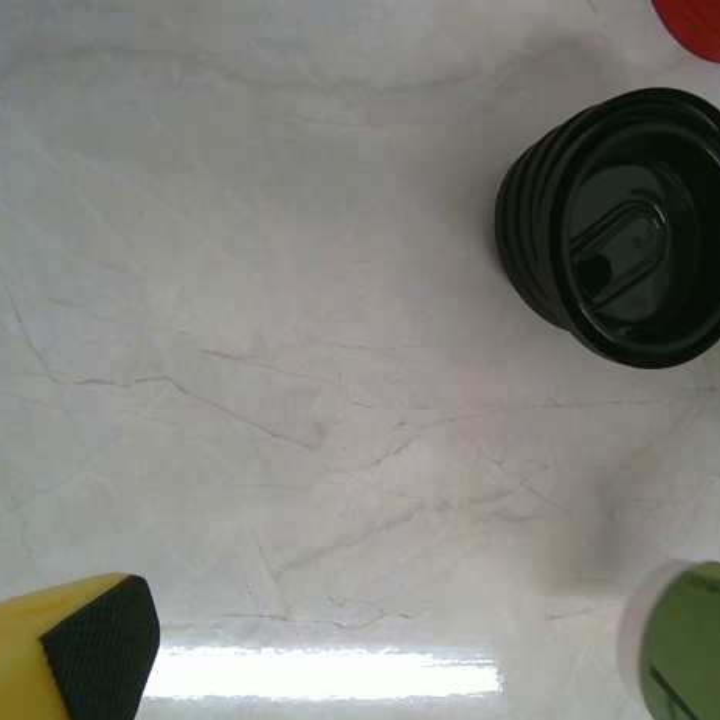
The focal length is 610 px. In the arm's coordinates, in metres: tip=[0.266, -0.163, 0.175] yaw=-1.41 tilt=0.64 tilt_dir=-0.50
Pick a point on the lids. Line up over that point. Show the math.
Lids: pixel (630, 227)
Where the gripper would land: (281, 479)
Offset right in the picture ≈ 0.117 m
Offset up in the picture ≈ 0.095 m
Picture right, in the arm's axes = (cos(yaw), sin(yaw)) = (cos(-1.41), sin(-1.41)) = (0.160, -0.987)
Picture up, in the arm's axes = (-sin(yaw), cos(yaw)) = (0.987, 0.160)
Move = offset right × picture right + offset up × picture up = 0.117 × (0.160, -0.987) + 0.095 × (0.987, 0.160) = (0.112, -0.100) m
Goal = tip + move = (0.266, -0.163) + (0.112, -0.100) = (0.378, -0.263) m
Distance to move = √(0.112² + (-0.100)²) = 0.150 m
Lined up to begin with (within 0.02 m)? 0.150 ≥ 0.02, so no
